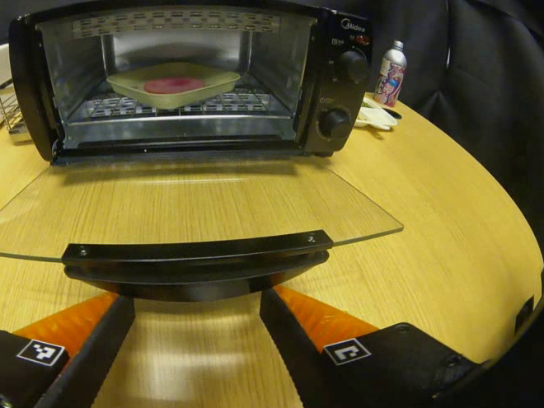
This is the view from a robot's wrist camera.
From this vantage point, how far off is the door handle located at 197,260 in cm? 10.4cm
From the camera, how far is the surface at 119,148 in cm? 22.1cm
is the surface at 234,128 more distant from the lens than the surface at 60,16 yes
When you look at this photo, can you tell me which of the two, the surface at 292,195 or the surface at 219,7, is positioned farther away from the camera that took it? the surface at 292,195
